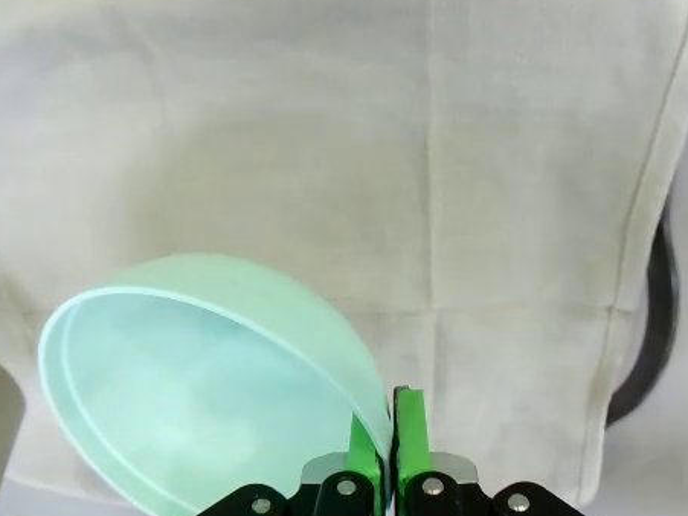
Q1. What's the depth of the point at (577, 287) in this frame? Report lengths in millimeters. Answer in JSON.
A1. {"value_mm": 215}

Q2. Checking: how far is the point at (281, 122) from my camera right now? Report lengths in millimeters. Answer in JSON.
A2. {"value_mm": 195}

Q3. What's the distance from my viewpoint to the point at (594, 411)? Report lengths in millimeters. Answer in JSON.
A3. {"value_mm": 238}

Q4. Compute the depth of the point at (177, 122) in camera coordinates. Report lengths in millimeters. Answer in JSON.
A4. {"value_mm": 198}

